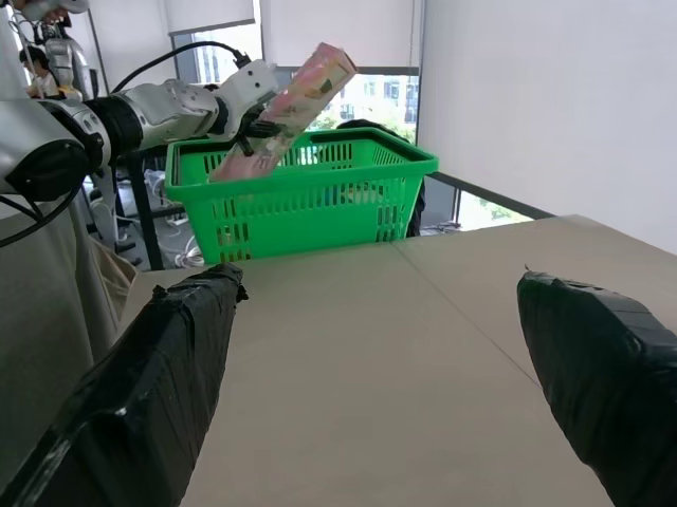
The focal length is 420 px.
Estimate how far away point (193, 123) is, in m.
0.458
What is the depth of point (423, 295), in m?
0.488
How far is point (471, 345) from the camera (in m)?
0.400
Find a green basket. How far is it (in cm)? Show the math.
Position in the image: (306, 206)
Opposite edges: (182, 204), (421, 183)
Span in pixels = sqrt((421 - 182)^2 + (204 - 183)^2) = 240 px
Actual span ≈ 34.8 cm
Distance = focal length * actual span / span in pixels = 420 * 34.8 / 240 = 60.9 cm
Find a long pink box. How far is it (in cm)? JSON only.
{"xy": [285, 107], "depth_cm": 54.8}
